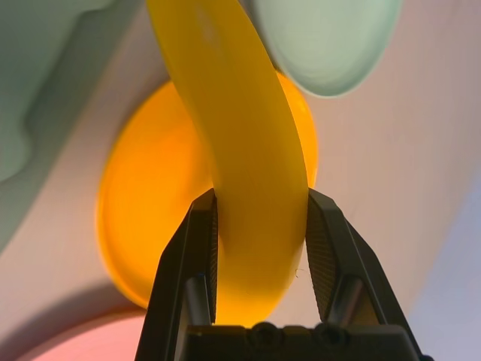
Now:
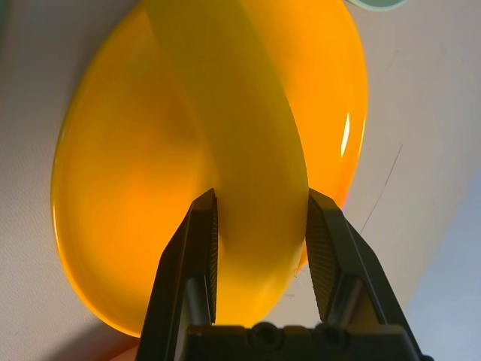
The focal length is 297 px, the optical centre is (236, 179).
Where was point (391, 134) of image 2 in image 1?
[346, 190]
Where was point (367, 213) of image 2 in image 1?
hidden
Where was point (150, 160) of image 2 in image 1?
[158, 170]
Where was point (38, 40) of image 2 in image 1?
[110, 87]
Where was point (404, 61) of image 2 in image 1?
[354, 134]
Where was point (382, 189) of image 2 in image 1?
hidden
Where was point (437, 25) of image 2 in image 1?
[381, 112]
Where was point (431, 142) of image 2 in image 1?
[385, 204]
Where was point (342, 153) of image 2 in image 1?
hidden
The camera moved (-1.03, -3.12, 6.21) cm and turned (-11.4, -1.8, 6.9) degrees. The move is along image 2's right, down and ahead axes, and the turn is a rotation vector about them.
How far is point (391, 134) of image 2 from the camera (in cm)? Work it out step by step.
Same point in image 1: (346, 190)
Lens distortion: small
Without the rotation = (346, 190) rotated by (11.4, 1.8, -6.9) degrees = (356, 116)
Parallax in x = 356 - 391 = -35 px
Pixels from centre = 356 - 236 = 120 px
Depth = (focal length × move right - pixels from centre × move ahead) / parallax = (297 × (-1.03) - 120 × 6.21) / (-35) = (-305.91 - 745.2) / (-35) = -1051.11 / (-35) = 30.0 cm
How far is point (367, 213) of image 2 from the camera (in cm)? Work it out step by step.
Same point in image 1: hidden, so can't triangulate
Estimated depth ≈ 33.0 cm
